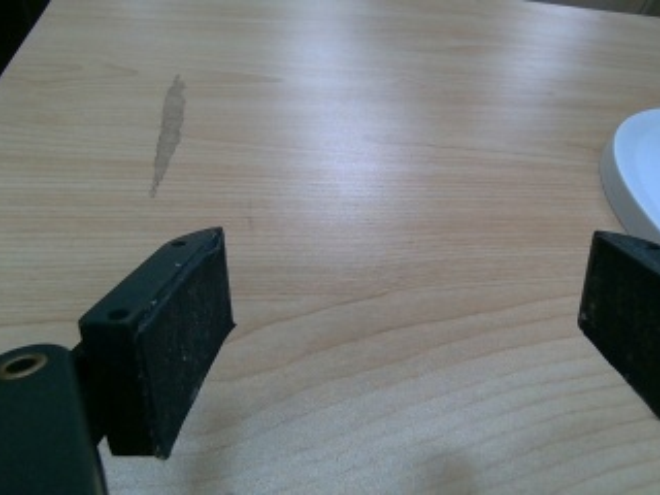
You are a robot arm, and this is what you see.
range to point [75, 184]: 0.172 m.
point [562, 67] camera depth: 0.312 m.
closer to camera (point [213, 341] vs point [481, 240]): Point [213, 341].
